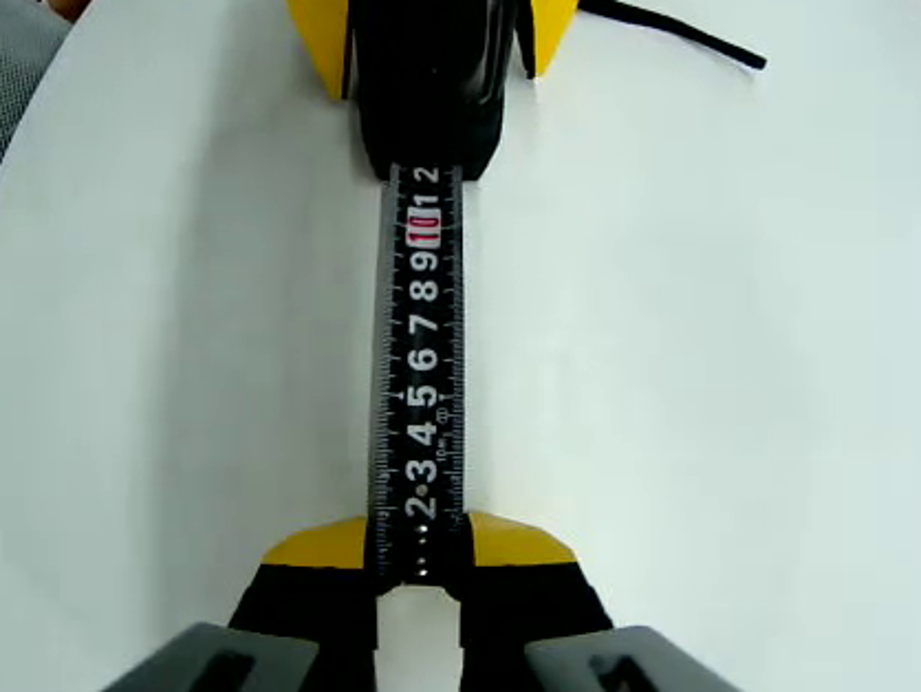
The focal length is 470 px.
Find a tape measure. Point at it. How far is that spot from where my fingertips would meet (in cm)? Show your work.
Where the fingertips would meet: at (437, 512), depth ~ 12.5 cm
Tape measure: at (415, 547), depth ~ 10.4 cm
Ahead = object depth - fingertip depth = 10.4 - 12.5 = -2.1 cm
Right of the fingertips ~ -0.6 cm
Down from the fingertips ~ 0.0 cm
Straight-line distance = sqrt(ahead**2 + right**2 + down**2) = sqrt((-2.1)**2 + (-0.6)**2 + 0.0**2) = 2.2 cm
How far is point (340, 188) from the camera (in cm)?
16.0
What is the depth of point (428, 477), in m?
0.111
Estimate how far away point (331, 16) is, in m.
0.131
